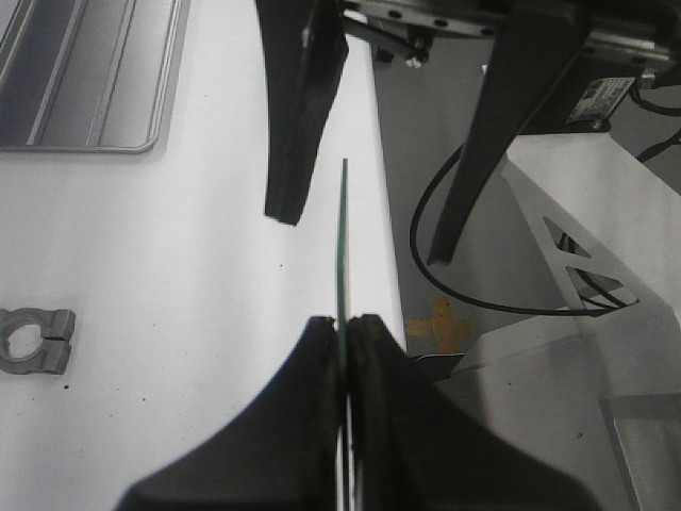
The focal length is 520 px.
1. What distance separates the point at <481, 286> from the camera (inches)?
50.1
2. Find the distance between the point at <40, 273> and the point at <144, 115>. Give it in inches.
6.0
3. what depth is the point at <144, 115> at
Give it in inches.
17.1
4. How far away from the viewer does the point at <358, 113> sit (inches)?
18.1
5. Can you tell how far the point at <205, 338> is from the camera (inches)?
13.6
